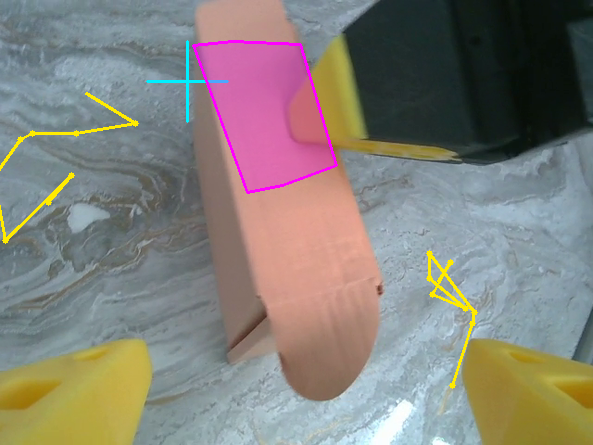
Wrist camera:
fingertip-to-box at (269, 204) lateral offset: left 1.3 cm
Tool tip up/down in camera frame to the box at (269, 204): up
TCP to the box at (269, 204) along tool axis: 5.1 cm
